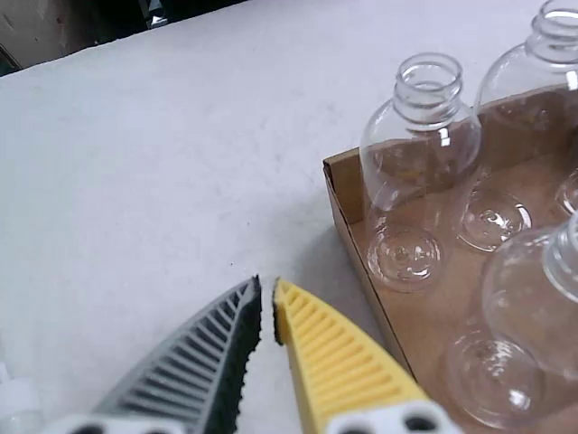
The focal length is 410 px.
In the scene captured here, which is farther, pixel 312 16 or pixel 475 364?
pixel 312 16

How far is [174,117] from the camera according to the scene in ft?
1.262

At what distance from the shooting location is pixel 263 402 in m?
0.234

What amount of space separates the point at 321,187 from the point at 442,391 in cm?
15.3

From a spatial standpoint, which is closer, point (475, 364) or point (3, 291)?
point (475, 364)

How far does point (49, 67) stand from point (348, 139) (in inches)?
15.35

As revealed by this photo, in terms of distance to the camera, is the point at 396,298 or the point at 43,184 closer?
the point at 396,298

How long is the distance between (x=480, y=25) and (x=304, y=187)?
8.66 inches

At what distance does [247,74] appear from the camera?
0.395m

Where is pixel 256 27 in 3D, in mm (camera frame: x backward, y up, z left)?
(-438, 204, 36)

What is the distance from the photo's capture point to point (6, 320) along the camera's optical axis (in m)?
0.294

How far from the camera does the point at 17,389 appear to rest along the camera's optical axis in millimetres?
253

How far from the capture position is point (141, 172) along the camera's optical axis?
0.353 meters

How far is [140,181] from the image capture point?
13.64 inches

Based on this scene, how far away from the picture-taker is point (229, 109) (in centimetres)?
37.2

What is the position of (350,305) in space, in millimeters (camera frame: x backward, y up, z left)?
(-247, -53, -36)

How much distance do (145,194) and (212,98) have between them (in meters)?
0.117
